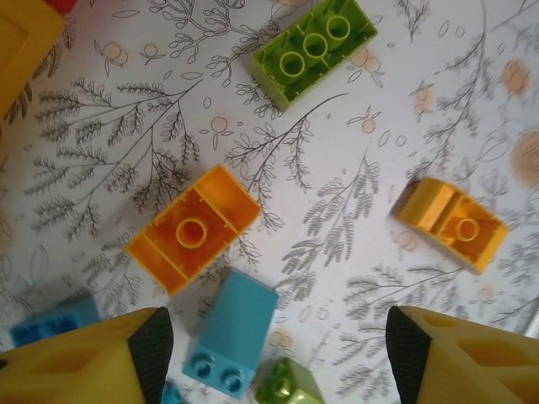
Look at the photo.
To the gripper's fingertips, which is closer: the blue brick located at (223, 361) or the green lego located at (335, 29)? The blue brick.
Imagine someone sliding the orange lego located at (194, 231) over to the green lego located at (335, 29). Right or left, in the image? Right.
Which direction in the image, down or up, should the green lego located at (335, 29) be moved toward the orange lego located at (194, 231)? Down.
